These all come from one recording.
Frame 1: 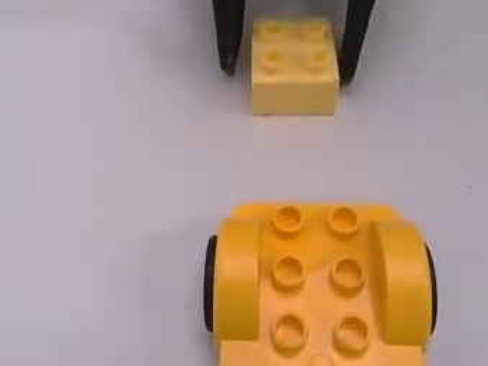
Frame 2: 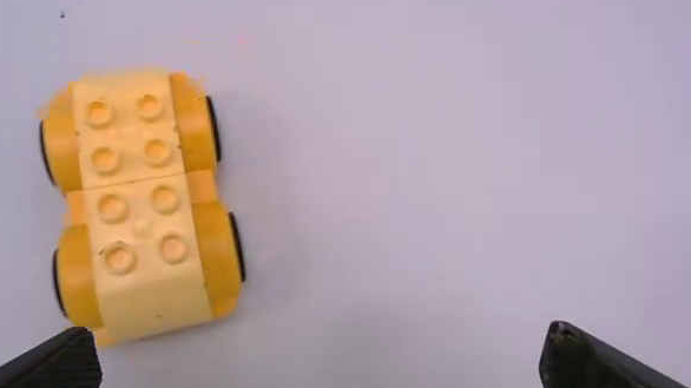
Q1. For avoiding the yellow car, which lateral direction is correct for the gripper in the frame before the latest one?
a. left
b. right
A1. a

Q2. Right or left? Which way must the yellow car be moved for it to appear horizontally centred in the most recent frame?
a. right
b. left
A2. a

